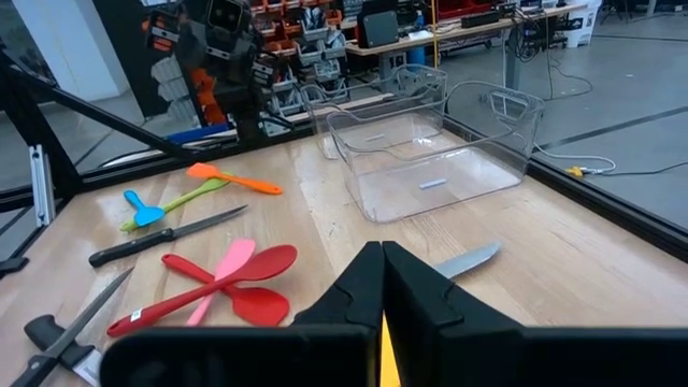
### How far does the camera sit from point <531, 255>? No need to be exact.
About 35 centimeters.

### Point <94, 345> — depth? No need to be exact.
About 33 centimeters.

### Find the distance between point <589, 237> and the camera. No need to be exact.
About 36 centimeters.

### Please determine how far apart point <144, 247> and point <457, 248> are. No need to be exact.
About 41 centimeters.

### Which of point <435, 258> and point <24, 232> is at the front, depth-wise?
Point <435, 258>.

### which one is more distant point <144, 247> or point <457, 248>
Point <144, 247>.

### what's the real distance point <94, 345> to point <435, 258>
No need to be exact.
About 34 centimeters.

